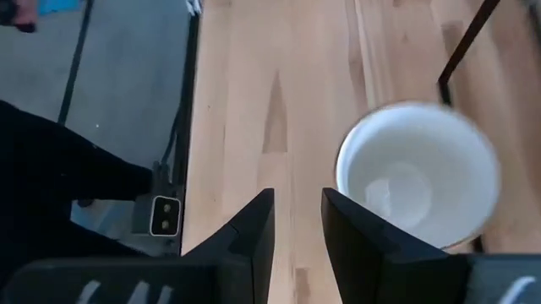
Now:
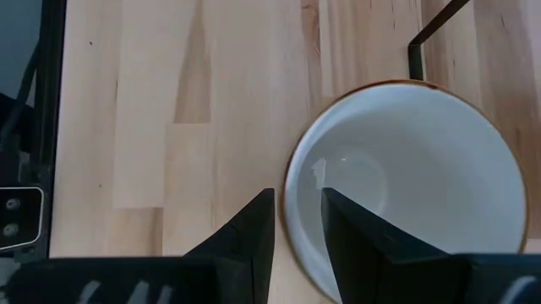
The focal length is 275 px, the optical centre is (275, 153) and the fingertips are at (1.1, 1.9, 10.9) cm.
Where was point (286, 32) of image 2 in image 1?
[339, 83]
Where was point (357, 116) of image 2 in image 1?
[384, 134]
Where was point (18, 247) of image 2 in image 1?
[167, 237]
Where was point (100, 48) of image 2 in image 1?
[215, 109]
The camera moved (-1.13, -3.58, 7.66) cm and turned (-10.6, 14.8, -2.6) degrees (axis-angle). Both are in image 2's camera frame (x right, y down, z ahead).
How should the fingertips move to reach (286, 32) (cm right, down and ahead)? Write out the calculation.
Same point in image 1: (339, 83)
Lens distortion: small
With the camera's turn undone = (339, 83) rotated by (10.6, -14.8, 2.6) degrees = (273, 30)
Disparity in x = 273 - 286 = -13 px
Pixels from centre = 273 - 275 = -2 px
Depth = (focal length · move right - pixels from centre · move ahead) / disparity = (275 · (-1.13) - (-2) · 7.66) / (-13) = (-310.75 - (-15.32)) / (-13) = -295.43 / (-13) = 22.7 cm
Right of the camera = (x - centre x) · depth / focal length = (286 - 275) · 22.7 / 275 = 0.9 cm
Down from the camera = (y - centre y) · depth / focal length = (32 - 153) · 22.7 / 275 = -10.0 cm
From the fingertips = (right, down, depth) - fingertips = (0.9, -10.0, 22.7) - (1.1, 1.9, 10.9) = (-0.2, -11.9, 11.8) cm
Between the fingers? no
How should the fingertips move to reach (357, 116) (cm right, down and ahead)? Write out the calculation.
Same point in image 1: (384, 134)
Lens distortion: small
With the camera's turn undone = (384, 134) rotated by (10.6, -14.8, 2.6) degrees = (311, 88)
Disparity in x = 311 - 357 = -46 px
Pixels from centre = 311 - 275 = 36 px
Depth = (focal length · move right - pixels from centre · move ahead) / disparity = (275 · (-1.13) - 36 · 7.66) / (-46) = (-310.75 - 275.76) / (-46) = -586.51 / (-46) = 12.8 cm
Right of the camera = (x - centre x) · depth / focal length = (357 - 275) · 12.8 / 275 = 3.8 cm
Down from the camera = (y - centre y) · depth / focal length = (116 - 153) · 12.8 / 275 = -1.7 cm
From the fingertips = (right, down, depth) - fingertips = (3.8, -1.7, 12.8) - (1.1, 1.9, 10.9) = (2.7, -3.6, 1.9) cm
Between the fingers? no
